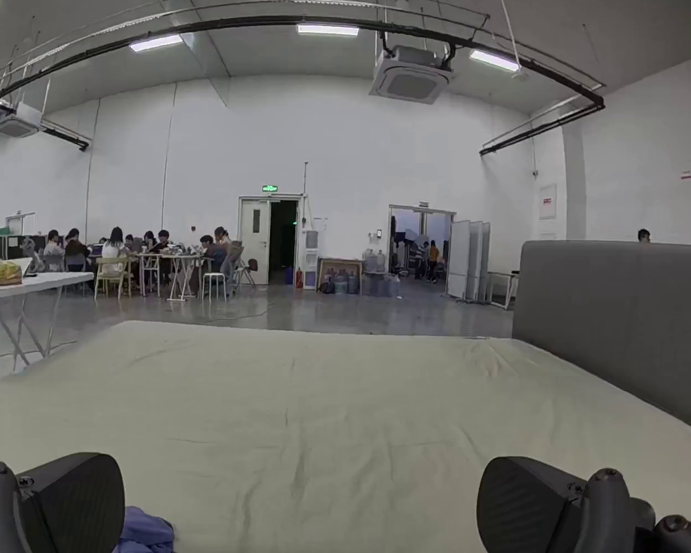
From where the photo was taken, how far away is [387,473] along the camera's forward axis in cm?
46.0

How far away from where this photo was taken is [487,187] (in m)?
7.705

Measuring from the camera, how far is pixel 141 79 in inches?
232.28

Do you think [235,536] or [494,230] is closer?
[235,536]

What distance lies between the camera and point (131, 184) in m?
6.547

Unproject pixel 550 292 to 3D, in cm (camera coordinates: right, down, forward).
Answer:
(94.3, 5.2, 126.0)

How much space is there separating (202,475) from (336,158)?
295.61 inches

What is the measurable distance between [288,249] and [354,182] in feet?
7.452

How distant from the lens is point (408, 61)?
3.443 meters

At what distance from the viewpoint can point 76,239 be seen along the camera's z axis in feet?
13.680

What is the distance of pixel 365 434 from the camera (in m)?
0.583

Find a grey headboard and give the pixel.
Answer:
(661,318)

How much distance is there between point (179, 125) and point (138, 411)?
819.8 centimetres

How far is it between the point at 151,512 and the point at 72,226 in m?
9.454

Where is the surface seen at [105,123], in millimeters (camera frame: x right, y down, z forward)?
(-6305, -4406, 6272)

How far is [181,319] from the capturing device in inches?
135.02

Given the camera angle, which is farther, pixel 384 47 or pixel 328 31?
pixel 328 31

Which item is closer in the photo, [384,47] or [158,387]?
[158,387]
